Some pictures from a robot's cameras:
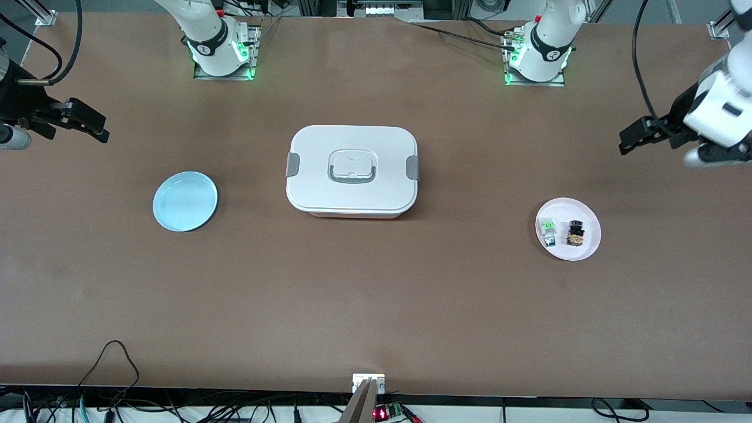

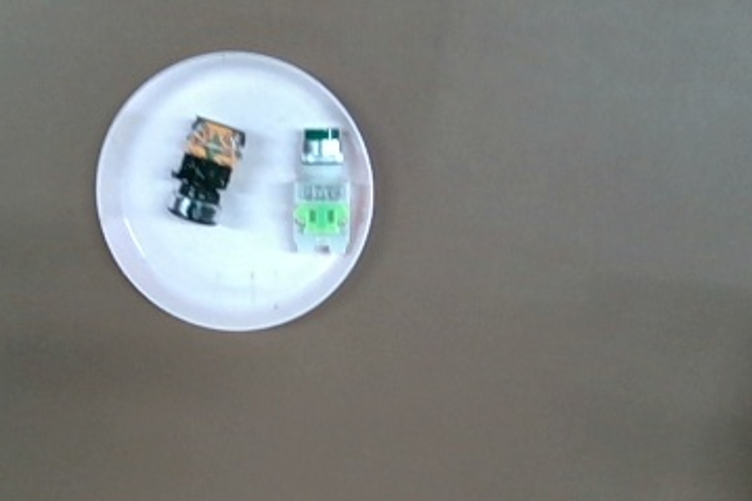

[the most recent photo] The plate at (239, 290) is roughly 18.7 cm across.
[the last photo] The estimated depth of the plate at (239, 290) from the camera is 56.7 cm.
